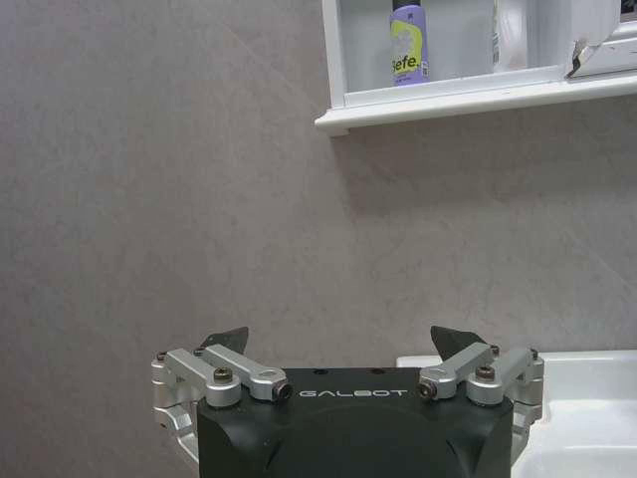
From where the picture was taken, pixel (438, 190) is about 59.1 centimetres away.
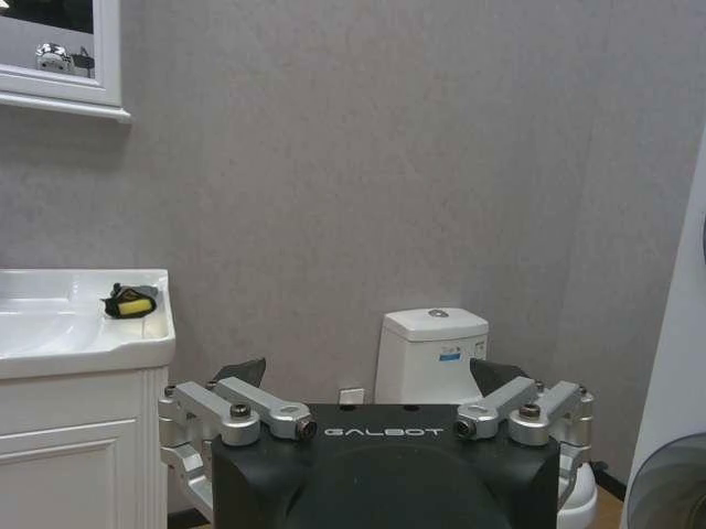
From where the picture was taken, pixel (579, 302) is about 136.7 centimetres away.
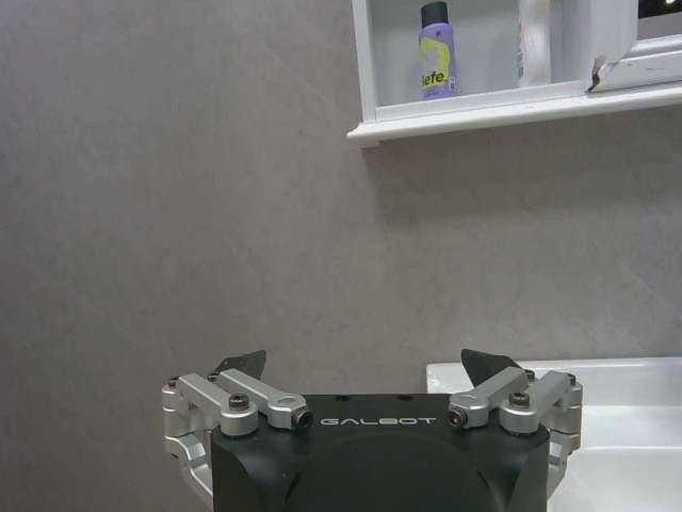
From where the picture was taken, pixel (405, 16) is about 61.3 centimetres away.
